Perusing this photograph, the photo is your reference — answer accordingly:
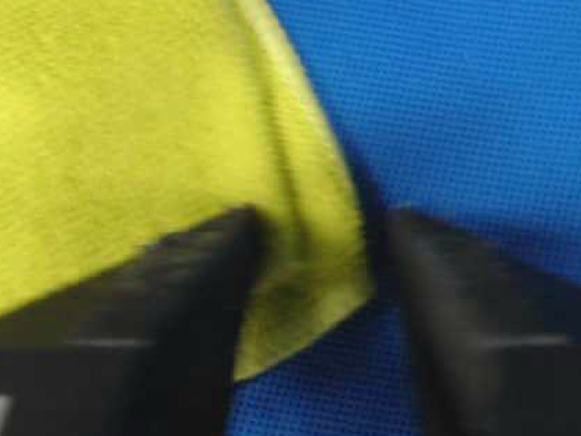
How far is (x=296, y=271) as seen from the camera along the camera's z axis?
0.166 metres

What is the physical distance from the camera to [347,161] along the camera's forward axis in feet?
0.563

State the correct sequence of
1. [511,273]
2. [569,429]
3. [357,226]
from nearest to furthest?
[569,429], [511,273], [357,226]

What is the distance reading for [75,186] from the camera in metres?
0.172

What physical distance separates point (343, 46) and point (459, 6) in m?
0.024

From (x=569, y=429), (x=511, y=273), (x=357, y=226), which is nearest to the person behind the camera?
(x=569, y=429)

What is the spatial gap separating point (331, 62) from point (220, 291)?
0.068 meters

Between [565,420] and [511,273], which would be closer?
[565,420]

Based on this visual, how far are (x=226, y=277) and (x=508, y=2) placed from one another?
3.45 inches

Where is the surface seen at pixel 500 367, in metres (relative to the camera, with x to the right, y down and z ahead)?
(0.021, 0.015, 0.088)

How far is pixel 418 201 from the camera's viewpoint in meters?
0.169

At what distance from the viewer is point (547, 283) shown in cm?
10.8

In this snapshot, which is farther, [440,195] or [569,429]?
[440,195]

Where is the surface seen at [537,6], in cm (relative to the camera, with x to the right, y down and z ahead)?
(4.9, -4.2, 17.4)

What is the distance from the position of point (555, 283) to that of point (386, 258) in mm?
61

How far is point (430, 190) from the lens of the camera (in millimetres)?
169

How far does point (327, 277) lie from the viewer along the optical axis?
0.544 feet

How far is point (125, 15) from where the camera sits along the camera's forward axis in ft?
0.579

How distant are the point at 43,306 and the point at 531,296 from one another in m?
0.056

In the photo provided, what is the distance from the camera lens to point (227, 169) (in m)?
0.170

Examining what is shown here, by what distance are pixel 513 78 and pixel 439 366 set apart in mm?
73

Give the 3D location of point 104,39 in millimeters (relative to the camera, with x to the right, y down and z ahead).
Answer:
(-36, -35, 176)

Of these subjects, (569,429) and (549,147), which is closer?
(569,429)
